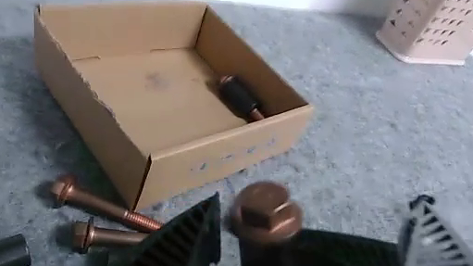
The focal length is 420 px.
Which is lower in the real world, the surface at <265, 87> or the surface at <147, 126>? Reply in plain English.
Of the surface at <265, 87> and the surface at <147, 126>, the surface at <147, 126> is lower.
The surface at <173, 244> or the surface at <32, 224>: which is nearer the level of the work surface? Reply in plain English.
Of the surface at <173, 244> and the surface at <32, 224>, the surface at <32, 224> is lower.
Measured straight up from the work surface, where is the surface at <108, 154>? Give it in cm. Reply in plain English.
Relative to the work surface, the height of the surface at <108, 154> is 2.4 cm.
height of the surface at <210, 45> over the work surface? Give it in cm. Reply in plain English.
The surface at <210, 45> is 1.9 cm above the work surface.
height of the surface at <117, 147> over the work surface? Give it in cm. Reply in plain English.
Measured up from the work surface, the surface at <117, 147> is at 3.8 cm.
